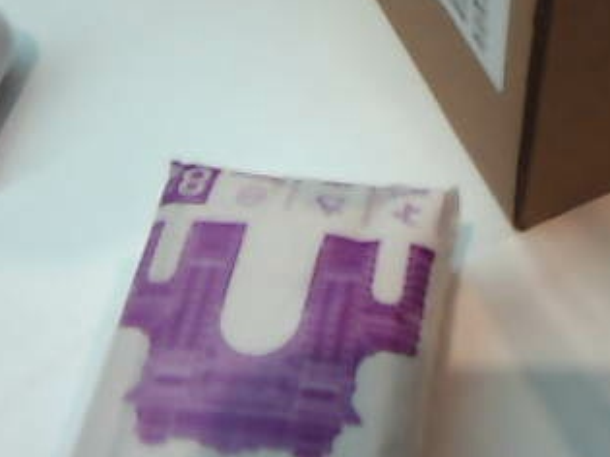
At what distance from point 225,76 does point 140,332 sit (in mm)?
81

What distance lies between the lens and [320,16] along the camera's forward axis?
20.6 cm

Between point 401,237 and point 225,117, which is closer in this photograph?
point 401,237

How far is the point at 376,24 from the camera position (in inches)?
7.97

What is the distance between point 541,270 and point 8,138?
116 mm

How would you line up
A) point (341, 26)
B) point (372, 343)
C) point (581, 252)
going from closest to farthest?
point (372, 343), point (581, 252), point (341, 26)

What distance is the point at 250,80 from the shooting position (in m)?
0.199

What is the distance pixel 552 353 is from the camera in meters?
0.158

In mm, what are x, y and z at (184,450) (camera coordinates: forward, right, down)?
(128, -16, 30)

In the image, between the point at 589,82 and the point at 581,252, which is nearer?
the point at 589,82

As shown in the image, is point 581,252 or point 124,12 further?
point 124,12

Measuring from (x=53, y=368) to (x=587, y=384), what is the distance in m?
0.097

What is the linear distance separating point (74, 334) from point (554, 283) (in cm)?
9.1

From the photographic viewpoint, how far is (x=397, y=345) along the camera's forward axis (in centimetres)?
13.2

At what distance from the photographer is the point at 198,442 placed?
12.8 cm

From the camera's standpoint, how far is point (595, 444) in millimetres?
149

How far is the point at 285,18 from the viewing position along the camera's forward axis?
20.7cm

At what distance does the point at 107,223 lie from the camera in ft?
0.609

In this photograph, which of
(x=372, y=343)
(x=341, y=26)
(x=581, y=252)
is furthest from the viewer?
(x=341, y=26)

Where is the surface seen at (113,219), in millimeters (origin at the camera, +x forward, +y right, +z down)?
(186, -38, -2)

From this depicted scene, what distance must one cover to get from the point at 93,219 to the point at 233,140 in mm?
32

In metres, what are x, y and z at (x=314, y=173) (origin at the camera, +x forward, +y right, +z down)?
(0.185, 0.002, -0.012)
